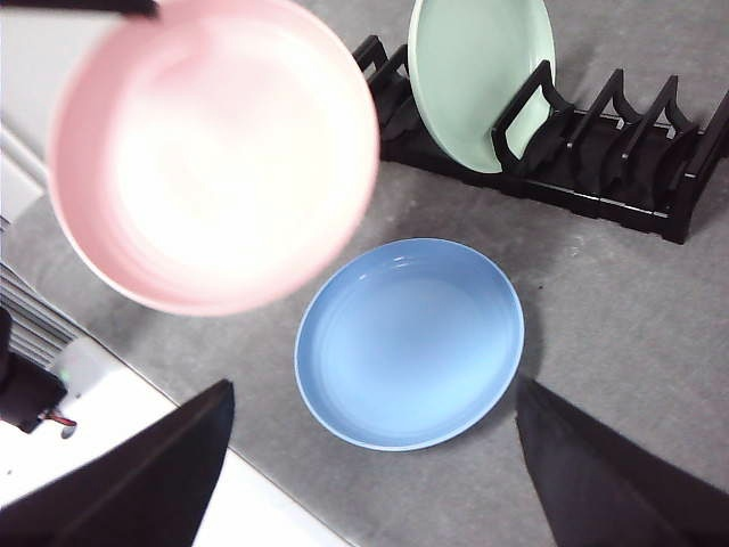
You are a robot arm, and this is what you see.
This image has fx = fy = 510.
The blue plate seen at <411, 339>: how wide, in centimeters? Approximately 19 cm
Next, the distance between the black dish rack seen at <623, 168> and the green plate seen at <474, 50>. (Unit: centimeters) Approximately 18 cm
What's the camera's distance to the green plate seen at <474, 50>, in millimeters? Approximately 487 mm
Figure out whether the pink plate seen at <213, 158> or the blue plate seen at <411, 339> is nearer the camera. The pink plate
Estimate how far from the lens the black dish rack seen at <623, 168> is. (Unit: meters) Approximately 0.41 m
